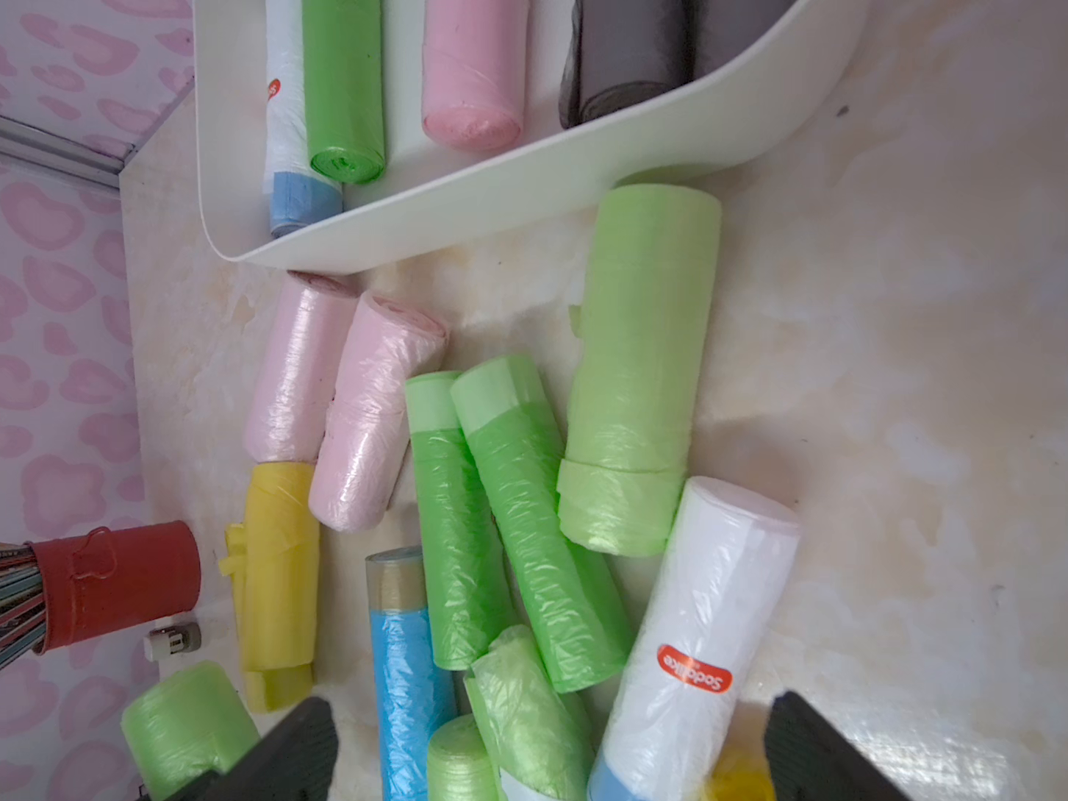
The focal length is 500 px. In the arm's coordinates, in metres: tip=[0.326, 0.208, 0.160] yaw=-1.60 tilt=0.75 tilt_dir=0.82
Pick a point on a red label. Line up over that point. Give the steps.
Red label: pixel (687, 669)
Where the gripper would land: (708, 593)
Offset right in the picture ~ -0.008 m
Offset up in the picture ~ -0.029 m
Picture right, in the arm's axes = (cos(yaw), sin(yaw)) = (cos(-1.60), sin(-1.60)) = (-0.029, -1.000)
Picture up, in the arm's axes = (-sin(yaw), cos(yaw)) = (1.000, -0.029)
Move = offset right * picture right + offset up * picture up = -0.008 * (-0.029, -1.000) + (-0.029) * (1.000, -0.029) = (-0.029, 0.009) m
Target = tip + move = (0.326, 0.208) + (-0.029, 0.009) = (0.297, 0.217) m
Length of the move = sqrt((-0.029)**2 + 0.009**2) = 0.030 m
Lined up already (within 0.02 m)? 0.030 >= 0.02, so no
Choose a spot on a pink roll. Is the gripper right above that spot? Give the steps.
Pink roll: pixel (476, 31)
Where the gripper would land: (708, 593)
Offset right in the picture ~ -0.102 m
Offset up in the picture ~ 0.227 m
Picture right, in the arm's axes = (cos(yaw), sin(yaw)) = (cos(-1.60), sin(-1.60)) = (-0.029, -1.000)
Picture up, in the arm's axes = (-sin(yaw), cos(yaw)) = (1.000, -0.029)
Move = offset right * picture right + offset up * picture up = -0.102 * (-0.029, -1.000) + 0.227 * (1.000, -0.029) = (0.230, 0.095) m
Target = tip + move = (0.326, 0.208) + (0.230, 0.095) = (0.556, 0.303) m
Length of the move = sqrt(0.230**2 + 0.095**2) = 0.249 m
Lined up (within 0.02 m)? 0.249 >= 0.02, so no
